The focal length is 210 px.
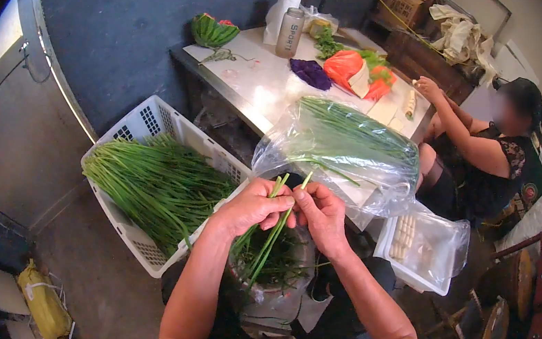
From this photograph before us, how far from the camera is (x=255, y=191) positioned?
311mm

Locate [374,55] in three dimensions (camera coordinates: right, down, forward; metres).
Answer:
(0.487, -0.558, 0.823)

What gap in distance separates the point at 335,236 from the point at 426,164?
59.3 centimetres

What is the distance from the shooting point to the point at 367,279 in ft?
0.937

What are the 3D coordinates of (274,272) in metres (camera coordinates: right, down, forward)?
(0.009, 0.324, 0.613)

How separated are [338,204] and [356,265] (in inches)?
4.28

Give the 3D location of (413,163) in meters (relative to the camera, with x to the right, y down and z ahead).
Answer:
(0.388, -0.022, 0.484)

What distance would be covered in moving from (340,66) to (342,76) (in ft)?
0.153

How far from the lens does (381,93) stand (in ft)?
2.177

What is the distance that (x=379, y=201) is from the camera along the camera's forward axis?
0.425 meters

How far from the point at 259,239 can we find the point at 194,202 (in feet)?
0.670

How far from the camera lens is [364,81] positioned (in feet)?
2.100

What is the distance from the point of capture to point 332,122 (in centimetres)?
51.8

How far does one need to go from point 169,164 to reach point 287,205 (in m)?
0.389

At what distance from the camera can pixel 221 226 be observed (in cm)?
28.5

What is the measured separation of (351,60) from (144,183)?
759 millimetres

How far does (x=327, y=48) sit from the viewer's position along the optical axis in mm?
735

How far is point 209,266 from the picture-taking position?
281 millimetres
